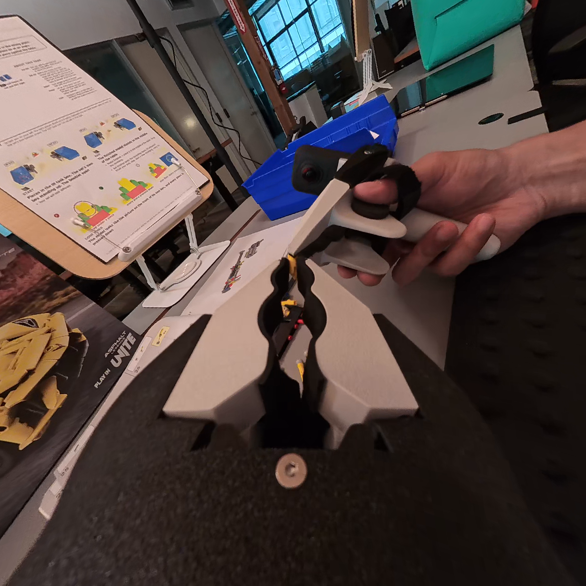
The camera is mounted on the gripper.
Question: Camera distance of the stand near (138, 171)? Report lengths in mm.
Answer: 509 mm

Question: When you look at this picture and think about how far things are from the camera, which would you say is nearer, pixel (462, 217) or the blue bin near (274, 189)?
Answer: Pixel (462, 217)

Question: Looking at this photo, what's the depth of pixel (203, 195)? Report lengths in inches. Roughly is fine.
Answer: 22 in

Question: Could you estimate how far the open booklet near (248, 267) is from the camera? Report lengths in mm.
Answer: 480 mm

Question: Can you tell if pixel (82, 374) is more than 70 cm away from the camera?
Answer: No

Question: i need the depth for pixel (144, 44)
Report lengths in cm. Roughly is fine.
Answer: 375 cm

